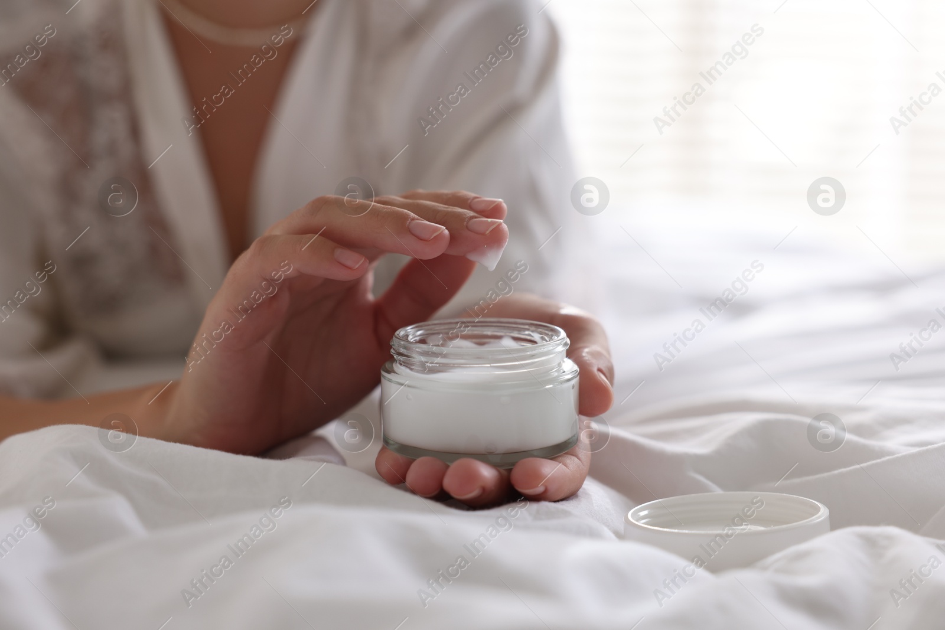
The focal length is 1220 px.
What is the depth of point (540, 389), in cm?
41.4
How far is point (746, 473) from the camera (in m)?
0.448
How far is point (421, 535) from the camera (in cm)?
35.7
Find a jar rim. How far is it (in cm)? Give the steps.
Pixel: (481, 329)
Opposite edges: (390, 344), (568, 340)
Span in pixels = sqrt((568 - 390)**2 + (344 - 340)**2) = 178 px
Physical span ~ 6.5 cm
Distance = focal length * physical span / span in pixels = 1220 * 6.5 / 178 = 44.6 cm
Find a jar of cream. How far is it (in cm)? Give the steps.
Pixel: (479, 392)
Opposite edges: (381, 390), (576, 392)
Span in pixels = sqrt((576 - 381)**2 + (392 - 390)**2) = 195 px
Physical span ~ 6.7 cm
Distance = focal length * physical span / span in pixels = 1220 * 6.7 / 195 = 41.9 cm
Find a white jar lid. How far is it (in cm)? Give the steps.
Pixel: (726, 526)
Opposite edges: (623, 530), (828, 522)
Span in pixels = sqrt((828 - 623)**2 + (530 - 522)**2) = 205 px
Physical span ~ 6.6 cm
Distance = focal length * physical span / span in pixels = 1220 * 6.6 / 205 = 39.3 cm
